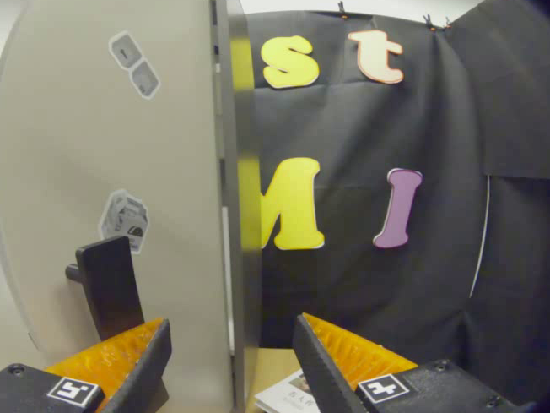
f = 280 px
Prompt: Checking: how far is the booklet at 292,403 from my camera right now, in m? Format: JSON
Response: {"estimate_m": 0.44}

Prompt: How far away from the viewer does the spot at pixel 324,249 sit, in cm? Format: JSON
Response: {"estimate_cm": 86}

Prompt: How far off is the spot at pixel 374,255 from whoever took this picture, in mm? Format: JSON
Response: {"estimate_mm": 849}

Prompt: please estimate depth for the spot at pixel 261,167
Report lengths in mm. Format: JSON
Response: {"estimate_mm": 849}

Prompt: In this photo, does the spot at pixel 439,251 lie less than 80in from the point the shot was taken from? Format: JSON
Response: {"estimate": true}

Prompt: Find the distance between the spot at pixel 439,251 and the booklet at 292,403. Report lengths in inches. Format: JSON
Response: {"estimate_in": 28}

